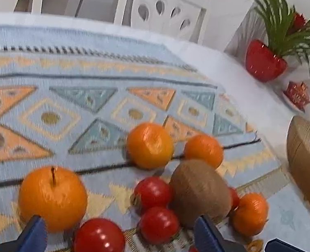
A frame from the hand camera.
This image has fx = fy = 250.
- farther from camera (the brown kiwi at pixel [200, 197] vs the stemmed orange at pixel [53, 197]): brown kiwi
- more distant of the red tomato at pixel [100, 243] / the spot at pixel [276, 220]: spot at pixel [276, 220]
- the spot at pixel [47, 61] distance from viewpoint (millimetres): 287
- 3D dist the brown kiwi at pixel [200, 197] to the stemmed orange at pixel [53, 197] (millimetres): 107
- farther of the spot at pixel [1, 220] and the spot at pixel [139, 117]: spot at pixel [139, 117]
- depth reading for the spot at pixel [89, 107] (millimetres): 264
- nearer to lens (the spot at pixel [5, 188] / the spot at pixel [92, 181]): spot at pixel [5, 188]
